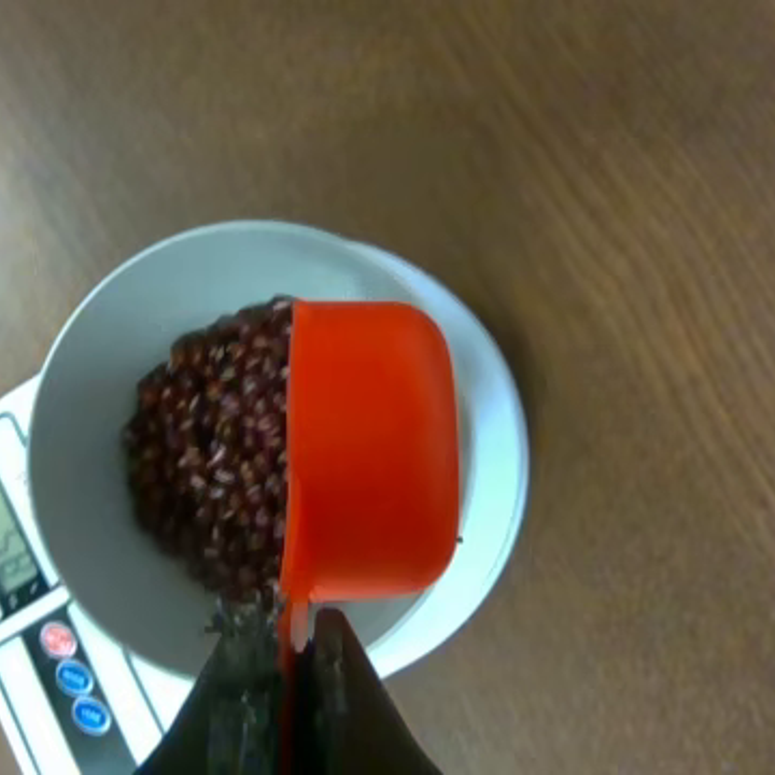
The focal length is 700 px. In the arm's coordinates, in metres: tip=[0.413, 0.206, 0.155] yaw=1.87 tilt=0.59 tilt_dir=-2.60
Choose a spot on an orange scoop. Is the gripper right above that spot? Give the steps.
Orange scoop: at (362, 541)
Where the gripper would land: (374, 545)
Error right in the picture ≈ 0.007 m
Error up in the picture ≈ 0.013 m
Picture right, in the arm's axes = (cos(yaw), sin(yaw)) = (cos(1.87), sin(1.87)) = (-0.295, 0.956)
Picture up, in the arm's axes = (-sin(yaw), cos(yaw)) = (-0.956, -0.295)
Move = error right × picture right + error up × picture up = 0.007 × (-0.295, 0.956) + 0.013 × (-0.956, -0.295) = (-0.014, 0.003) m
Target = tip + move = (0.413, 0.206) + (-0.014, 0.003) = (0.399, 0.209) m
Distance to move = √((-0.014)² + 0.003²) = 0.014 m
Lined up (within 0.02 m)? 0.014 < 0.02, so yes
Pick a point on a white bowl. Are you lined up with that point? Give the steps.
White bowl: at (218, 268)
Where the gripper would land: (374, 545)
Error right in the picture ≈ -0.041 m
Error up in the picture ≈ 0.084 m
Picture right, in the arm's axes = (cos(yaw), sin(yaw)) = (cos(1.87), sin(1.87)) = (-0.295, 0.956)
Picture up, in the arm's axes = (-sin(yaw), cos(yaw)) = (-0.956, -0.295)
Move = error right × picture right + error up × picture up = -0.041 × (-0.295, 0.956) + 0.084 × (-0.956, -0.295) = (-0.068, -0.064) m
Target = tip + move = (0.413, 0.206) + (-0.068, -0.064) = (0.345, 0.142) m
Distance to move = √((-0.068)² + (-0.064)²) = 0.093 m
Lined up (within 0.02 m)? 0.093 ≥ 0.02, so no
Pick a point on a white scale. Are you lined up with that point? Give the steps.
White scale: at (85, 700)
Where the gripper would land: (374, 545)
Error right in the picture ≈ -0.103 m
Error up in the picture ≈ -0.055 m
Picture right, in the arm's axes = (cos(yaw), sin(yaw)) = (cos(1.87), sin(1.87)) = (-0.295, 0.956)
Picture up, in the arm's axes = (-sin(yaw), cos(yaw)) = (-0.956, -0.295)
Move = error right × picture right + error up × picture up = -0.103 × (-0.295, 0.956) + (-0.055) × (-0.956, -0.295) = (0.083, -0.082) m
Target = tip + move = (0.413, 0.206) + (0.083, -0.082) = (0.496, 0.124) m
Distance to move = √(0.083² + (-0.082)²) = 0.117 m
Lined up (within 0.02 m)? 0.117 ≥ 0.02, so no
